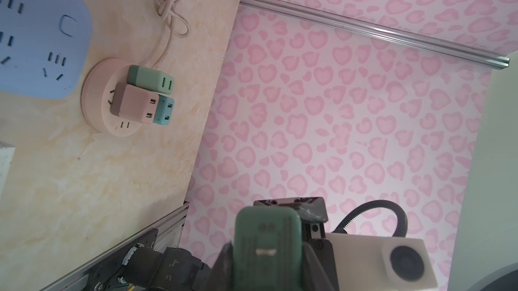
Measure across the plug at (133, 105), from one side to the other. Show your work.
Real size ≈ 4.0 cm
Opposite edges: (129, 119), (139, 88)
Size in the image = √((139 - 129)² + (119 - 88)²) = 33 px
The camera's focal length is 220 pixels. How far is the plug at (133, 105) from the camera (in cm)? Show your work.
Distance from the camera = focal length · real size / size in the image = 220 · 4.0 / 33 = 26.7 cm
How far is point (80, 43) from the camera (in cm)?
22.2
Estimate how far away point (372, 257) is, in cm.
18.5
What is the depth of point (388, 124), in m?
0.781
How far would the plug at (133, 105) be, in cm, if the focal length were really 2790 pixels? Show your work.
Distance from the camera = focal length · real size / size in the image = 2790 · 4.0 / 33 = 338.2 cm
